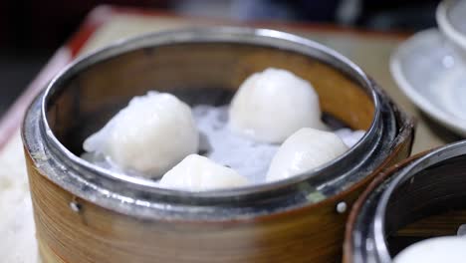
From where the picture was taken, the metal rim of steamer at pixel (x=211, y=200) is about 34.7 cm away.
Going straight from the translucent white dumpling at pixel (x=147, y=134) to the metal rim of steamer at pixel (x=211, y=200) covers 8.2 cm.
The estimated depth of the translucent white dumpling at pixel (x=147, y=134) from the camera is 42.0 cm.
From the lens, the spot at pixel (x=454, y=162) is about 36.9 cm away.
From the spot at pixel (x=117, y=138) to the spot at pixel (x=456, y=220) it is 15.6 cm.
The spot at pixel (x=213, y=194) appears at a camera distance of 34.6 cm.
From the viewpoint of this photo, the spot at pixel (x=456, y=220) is 38.8 cm away.
